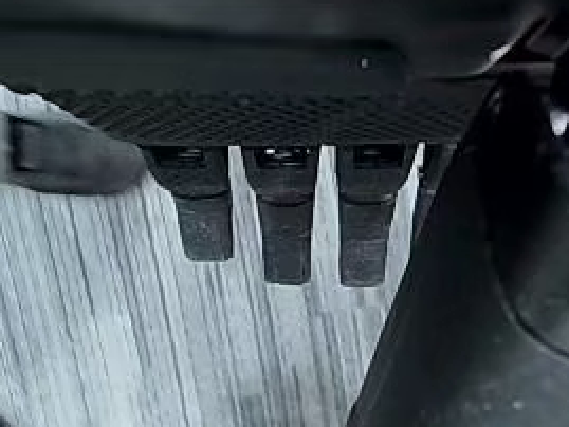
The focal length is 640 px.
[request] If I'm looking through this camera, how far away is point x=102, y=45?
[reply] 6.4 centimeters
[request] Give me the depth of point x=37, y=39.
[reply] 6.4 centimeters
[request] Let me know the depth of point x=326, y=70.
[reply] 6.5 centimeters
[request] From where this photo was taken, how far away is point x=26, y=246?
[reply] 59.7 centimeters
[request] Tell me the distance from the viewpoint to point x=166, y=347.
[reply] 62.3 centimeters
[request] Point x=434, y=41 to point x=37, y=39, how far?
[reply] 3.7 centimeters
[request] depth of point x=295, y=332 relative to point x=434, y=41, how much more
[reply] 58.8 centimeters
